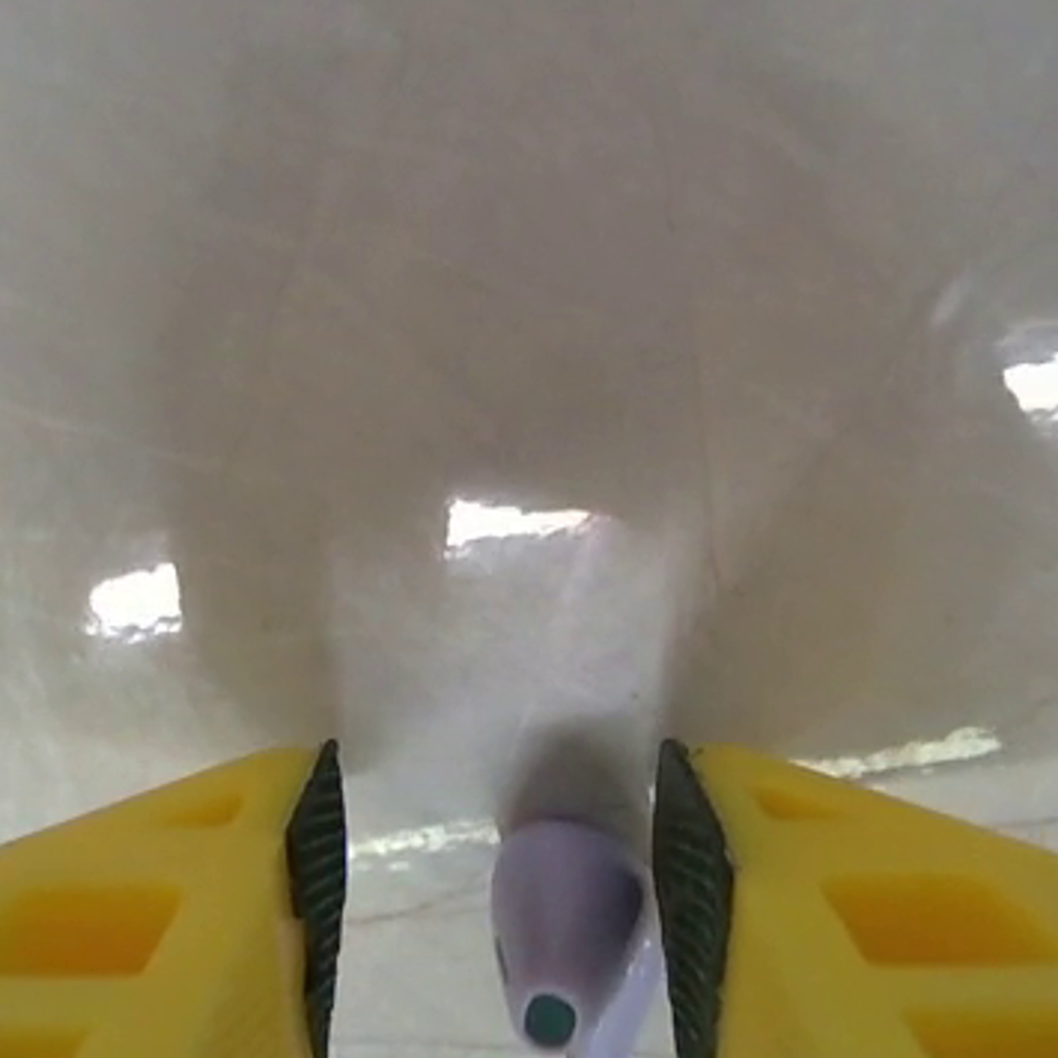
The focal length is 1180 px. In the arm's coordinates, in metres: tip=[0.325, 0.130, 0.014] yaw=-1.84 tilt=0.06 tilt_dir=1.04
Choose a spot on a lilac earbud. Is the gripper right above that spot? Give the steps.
Lilac earbud: pixel (567, 931)
Going straight down, the gripper lands at: (498, 769)
Gap right in the image ≈ 0.006 m
Gap up in the image ≈ -0.007 m
Image right, in the arm's axes = (cos(yaw), sin(yaw)) = (cos(-1.84), sin(-1.84)) = (-0.266, -0.964)
Image up, in the arm's axes = (-sin(yaw), cos(yaw)) = (0.964, -0.266)
Move = gap right × image right + gap up × image up = 0.006 × (-0.266, -0.964) + (-0.007) × (0.964, -0.266) = (-0.008, -0.004) m
Target = tip + move = (0.325, 0.130) + (-0.008, -0.004) = (0.317, 0.126) m
Length of the move = √((-0.008)² + (-0.004)²) = 0.009 m
Lined up (within 0.02 m)? 0.009 < 0.02, so yes
